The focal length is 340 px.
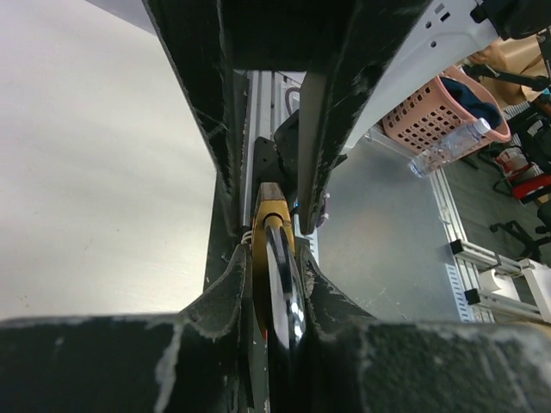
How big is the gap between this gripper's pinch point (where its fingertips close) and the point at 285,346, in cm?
7.7

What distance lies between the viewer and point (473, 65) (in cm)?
116.4

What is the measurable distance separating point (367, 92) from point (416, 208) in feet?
2.251

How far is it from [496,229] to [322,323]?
10.893 feet

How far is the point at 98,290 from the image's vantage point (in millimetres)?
333

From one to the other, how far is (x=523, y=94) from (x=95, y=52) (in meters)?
1.457

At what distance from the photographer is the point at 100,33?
49.1cm

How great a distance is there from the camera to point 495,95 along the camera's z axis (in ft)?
4.273

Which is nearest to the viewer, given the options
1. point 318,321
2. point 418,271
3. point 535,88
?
point 318,321

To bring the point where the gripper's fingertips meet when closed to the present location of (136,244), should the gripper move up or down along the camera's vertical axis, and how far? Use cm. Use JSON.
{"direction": "down", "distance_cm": 2.4}

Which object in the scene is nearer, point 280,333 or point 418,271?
point 280,333

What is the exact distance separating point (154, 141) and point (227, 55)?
388mm

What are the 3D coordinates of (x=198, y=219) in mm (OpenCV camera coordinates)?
(-107, 18, 435)

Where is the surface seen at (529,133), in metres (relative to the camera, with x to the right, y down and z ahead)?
(2.345, -0.683, 3.140)

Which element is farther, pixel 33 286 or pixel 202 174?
pixel 202 174

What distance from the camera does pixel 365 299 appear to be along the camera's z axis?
52.3 cm

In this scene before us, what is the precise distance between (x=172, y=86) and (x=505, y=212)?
3565 mm

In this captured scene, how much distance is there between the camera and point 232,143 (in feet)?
0.392

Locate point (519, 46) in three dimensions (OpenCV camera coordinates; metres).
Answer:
(0.827, -0.552, 1.152)

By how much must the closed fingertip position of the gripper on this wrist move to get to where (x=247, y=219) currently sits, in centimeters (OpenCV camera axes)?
(-4.5, 0.0, 32.4)

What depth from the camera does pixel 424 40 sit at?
31.0 centimetres

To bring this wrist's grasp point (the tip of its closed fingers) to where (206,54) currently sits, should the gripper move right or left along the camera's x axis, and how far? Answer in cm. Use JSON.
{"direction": "left", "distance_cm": 1.9}

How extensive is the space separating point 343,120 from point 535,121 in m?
3.780

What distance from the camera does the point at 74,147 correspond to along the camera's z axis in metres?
0.390

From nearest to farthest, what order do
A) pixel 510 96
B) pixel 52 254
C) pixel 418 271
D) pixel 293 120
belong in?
pixel 52 254 < pixel 293 120 < pixel 418 271 < pixel 510 96

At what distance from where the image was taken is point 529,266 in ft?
2.659

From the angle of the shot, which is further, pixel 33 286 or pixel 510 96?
pixel 510 96
